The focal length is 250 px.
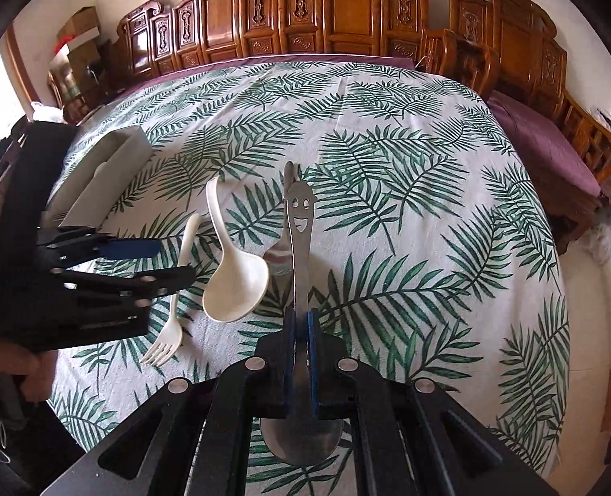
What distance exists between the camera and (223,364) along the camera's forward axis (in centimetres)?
15.3

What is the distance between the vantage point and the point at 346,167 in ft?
0.82

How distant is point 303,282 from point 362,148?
20.6cm

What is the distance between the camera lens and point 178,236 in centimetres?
21.8

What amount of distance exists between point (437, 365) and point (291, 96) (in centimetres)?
41.8

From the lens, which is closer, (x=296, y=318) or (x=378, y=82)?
(x=296, y=318)

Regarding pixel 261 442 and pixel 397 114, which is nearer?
pixel 261 442

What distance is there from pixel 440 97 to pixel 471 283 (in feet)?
1.29

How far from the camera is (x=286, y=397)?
0.216 feet

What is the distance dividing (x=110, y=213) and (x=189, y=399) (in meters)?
0.31

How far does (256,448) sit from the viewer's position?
120mm

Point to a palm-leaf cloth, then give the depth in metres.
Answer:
(402, 184), 0.232 metres

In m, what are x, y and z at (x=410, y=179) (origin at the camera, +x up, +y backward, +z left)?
(0.073, -0.236, -0.110)

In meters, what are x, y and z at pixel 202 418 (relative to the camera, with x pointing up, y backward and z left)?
(-0.056, -0.062, 0.034)

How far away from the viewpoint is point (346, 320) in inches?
6.51

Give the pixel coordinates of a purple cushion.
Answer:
(543, 144)

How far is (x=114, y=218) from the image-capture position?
0.804 feet

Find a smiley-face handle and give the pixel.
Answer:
[297, 224]

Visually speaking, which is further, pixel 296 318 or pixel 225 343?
pixel 225 343

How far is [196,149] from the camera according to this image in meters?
0.30
